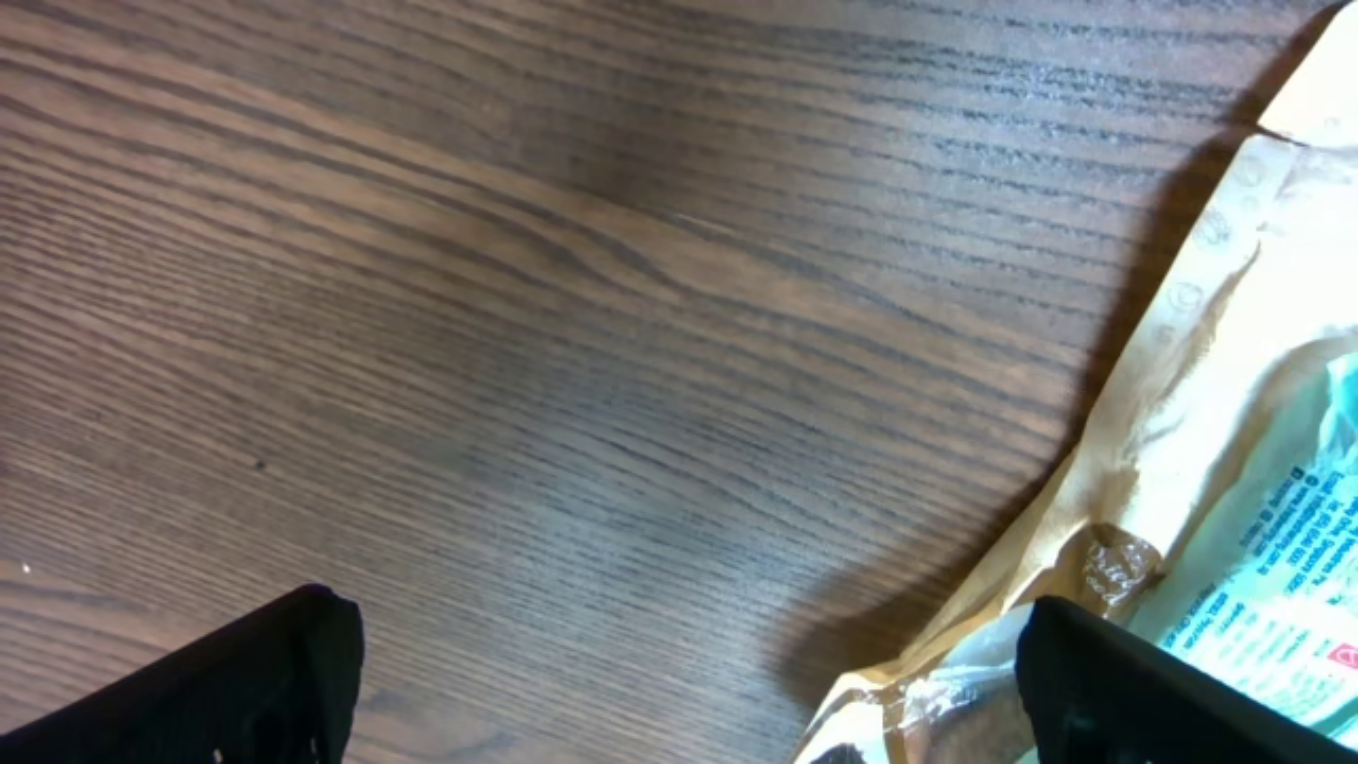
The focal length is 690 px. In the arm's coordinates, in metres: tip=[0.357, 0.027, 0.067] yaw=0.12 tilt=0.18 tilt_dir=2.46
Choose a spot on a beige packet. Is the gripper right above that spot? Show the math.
Beige packet: at (1246, 325)
Spot straight below the gripper: (718, 427)
Error right in the image ≈ 0.100 m
Error up in the image ≈ 0.033 m
Image right, in the arm's axes = (cos(yaw), sin(yaw)) = (cos(0.12), sin(0.12)) = (0.993, 0.120)
Image up, in the arm's axes = (-sin(yaw), cos(yaw)) = (-0.120, 0.993)
Move = error right × image right + error up × image up = 0.100 × (0.993, 0.120) + 0.033 × (-0.120, 0.993) = (0.095, 0.045) m
Target = tip + move = (0.357, 0.027) + (0.095, 0.045) = (0.452, 0.072) m
Length of the move = √(0.095² + 0.045²) = 0.105 m
Lined up (within 0.02 m)? 0.105 ≥ 0.02, so no
